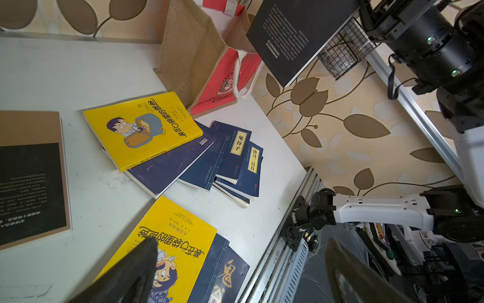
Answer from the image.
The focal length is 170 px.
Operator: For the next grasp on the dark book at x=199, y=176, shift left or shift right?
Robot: Left
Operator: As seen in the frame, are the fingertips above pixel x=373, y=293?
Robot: Yes
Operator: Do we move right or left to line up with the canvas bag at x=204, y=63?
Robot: Left
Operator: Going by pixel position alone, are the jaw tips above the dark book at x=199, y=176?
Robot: No
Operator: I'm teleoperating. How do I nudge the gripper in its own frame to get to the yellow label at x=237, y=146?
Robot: Left: 1.0 cm; down: 13.2 cm; forward: 39.7 cm
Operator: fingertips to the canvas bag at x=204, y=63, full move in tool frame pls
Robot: Left: 9.3 cm; up: 7.9 cm; forward: 41.2 cm
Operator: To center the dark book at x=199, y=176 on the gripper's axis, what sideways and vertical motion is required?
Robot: Left: 10.3 cm; down: 15.1 cm
